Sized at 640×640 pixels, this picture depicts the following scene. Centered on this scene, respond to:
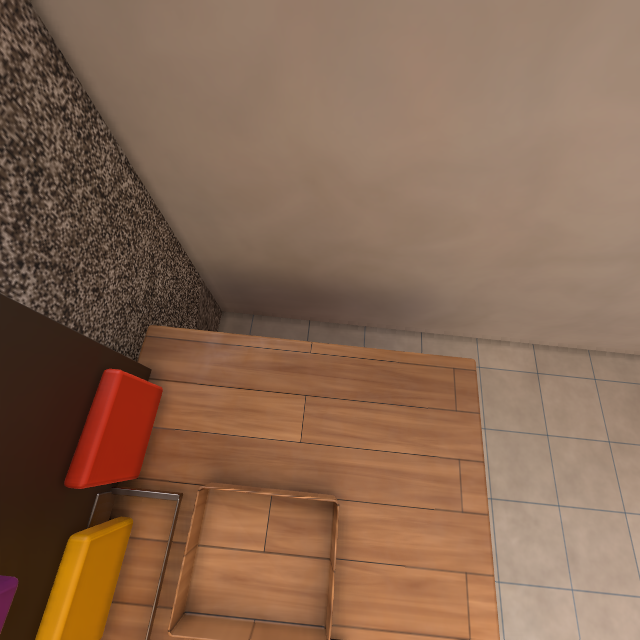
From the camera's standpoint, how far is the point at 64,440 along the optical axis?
637 mm

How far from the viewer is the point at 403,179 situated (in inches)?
36.73

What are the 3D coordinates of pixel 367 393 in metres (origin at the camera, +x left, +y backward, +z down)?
(-0.141, -0.947, 0.218)

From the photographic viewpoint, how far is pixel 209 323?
1.825 metres

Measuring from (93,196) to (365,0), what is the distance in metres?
0.771

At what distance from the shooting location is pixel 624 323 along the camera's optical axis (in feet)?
5.411

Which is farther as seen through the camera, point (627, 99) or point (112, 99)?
point (112, 99)

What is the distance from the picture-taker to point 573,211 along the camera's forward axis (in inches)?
38.69

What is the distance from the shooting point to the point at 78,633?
2.095 ft

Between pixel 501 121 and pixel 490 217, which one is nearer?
pixel 501 121

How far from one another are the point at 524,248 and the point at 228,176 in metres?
1.065

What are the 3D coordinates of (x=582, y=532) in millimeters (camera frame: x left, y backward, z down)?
(-1371, -1665, 1110)

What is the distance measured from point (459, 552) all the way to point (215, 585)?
606 mm

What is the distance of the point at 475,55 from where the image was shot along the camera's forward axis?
24.93 inches

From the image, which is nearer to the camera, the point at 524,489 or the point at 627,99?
the point at 627,99

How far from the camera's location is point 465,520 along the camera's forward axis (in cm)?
83.5

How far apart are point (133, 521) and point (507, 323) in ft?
6.162

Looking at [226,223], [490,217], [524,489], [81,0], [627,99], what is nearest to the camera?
[81,0]

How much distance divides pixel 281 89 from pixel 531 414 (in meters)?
2.070

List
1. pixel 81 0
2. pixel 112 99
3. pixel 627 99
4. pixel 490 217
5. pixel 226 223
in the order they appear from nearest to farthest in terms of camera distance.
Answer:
pixel 81 0 < pixel 627 99 < pixel 112 99 < pixel 490 217 < pixel 226 223

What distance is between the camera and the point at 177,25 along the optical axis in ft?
2.084

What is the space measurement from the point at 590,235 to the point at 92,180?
1.525 m

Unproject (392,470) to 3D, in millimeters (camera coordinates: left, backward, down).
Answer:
(-198, -872, 412)
